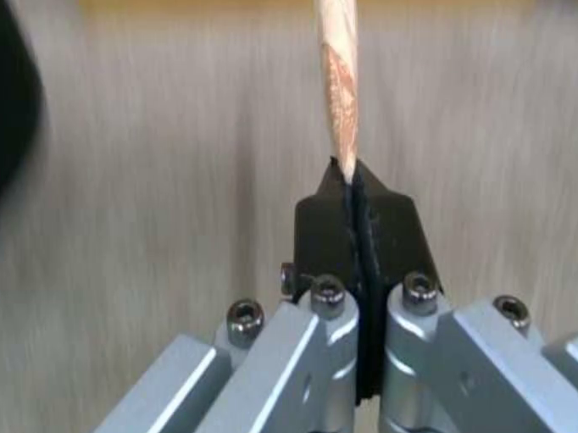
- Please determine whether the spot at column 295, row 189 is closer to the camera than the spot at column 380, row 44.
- Yes
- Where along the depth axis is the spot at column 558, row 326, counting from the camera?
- 0.301 metres
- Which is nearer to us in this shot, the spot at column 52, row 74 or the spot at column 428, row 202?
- The spot at column 428, row 202
